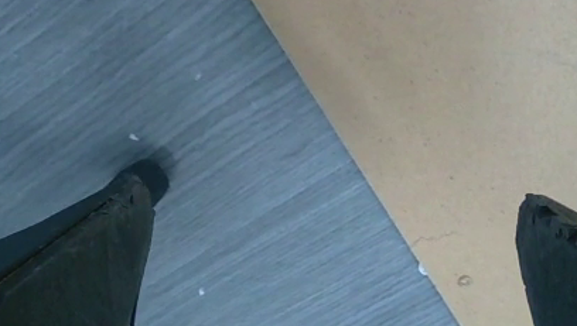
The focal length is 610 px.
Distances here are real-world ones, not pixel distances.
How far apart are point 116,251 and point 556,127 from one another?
0.528 ft

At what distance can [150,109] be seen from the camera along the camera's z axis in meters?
0.23

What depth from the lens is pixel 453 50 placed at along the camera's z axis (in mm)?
209

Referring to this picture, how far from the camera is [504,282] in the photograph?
0.24 m

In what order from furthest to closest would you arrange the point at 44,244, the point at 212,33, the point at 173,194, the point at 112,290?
the point at 173,194, the point at 212,33, the point at 112,290, the point at 44,244

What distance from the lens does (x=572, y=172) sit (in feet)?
0.73

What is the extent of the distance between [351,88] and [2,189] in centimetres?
14.8

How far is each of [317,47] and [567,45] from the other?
88 mm

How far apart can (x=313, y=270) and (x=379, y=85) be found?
0.09m

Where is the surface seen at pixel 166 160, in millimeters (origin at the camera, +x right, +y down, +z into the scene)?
(-47, -1, 243)

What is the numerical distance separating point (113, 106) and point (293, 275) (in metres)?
0.10

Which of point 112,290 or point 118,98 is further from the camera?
point 118,98

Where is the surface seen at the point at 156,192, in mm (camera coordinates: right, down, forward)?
(-49, 11, 236)

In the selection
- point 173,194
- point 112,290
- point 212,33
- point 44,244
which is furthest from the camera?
point 173,194

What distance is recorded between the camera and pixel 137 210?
143 mm

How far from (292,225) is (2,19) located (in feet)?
0.43

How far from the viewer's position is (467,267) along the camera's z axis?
243 mm

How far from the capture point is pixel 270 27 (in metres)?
0.21

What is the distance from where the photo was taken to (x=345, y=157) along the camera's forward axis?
0.767ft

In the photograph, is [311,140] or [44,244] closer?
[44,244]

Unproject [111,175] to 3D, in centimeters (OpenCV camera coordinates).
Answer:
(-6.9, 0.5, 24.9)

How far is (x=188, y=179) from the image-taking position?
245mm

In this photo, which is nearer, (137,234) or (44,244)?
(44,244)
